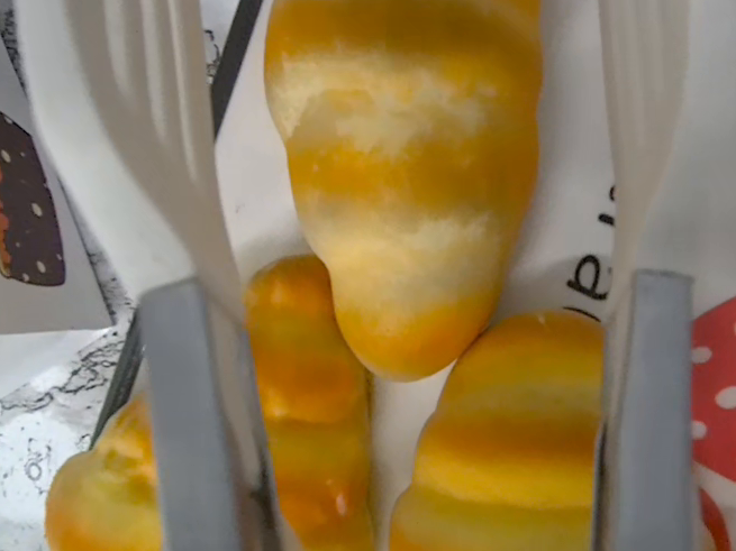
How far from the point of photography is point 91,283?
0.232m

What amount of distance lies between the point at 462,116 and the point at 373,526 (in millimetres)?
93

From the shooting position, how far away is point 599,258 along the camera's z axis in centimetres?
17.1

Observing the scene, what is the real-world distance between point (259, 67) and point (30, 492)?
0.146 m

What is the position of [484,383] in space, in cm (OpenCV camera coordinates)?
(2.5, 2.2, 15.6)

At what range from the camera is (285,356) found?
174 millimetres

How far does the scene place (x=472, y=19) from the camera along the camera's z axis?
155mm

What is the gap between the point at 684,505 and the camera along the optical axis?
0.192 ft

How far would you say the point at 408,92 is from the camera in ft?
0.506

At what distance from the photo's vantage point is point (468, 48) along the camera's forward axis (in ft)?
0.507

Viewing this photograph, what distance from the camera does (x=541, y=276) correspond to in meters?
0.177

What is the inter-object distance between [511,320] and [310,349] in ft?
0.153

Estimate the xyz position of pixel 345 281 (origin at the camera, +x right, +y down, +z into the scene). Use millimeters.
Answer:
(-4, 2, 168)

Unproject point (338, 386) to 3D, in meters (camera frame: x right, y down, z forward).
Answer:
(-0.006, 0.025, 0.178)

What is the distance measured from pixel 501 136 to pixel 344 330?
0.054 m

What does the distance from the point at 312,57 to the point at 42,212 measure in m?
0.105

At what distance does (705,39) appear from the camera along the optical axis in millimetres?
71
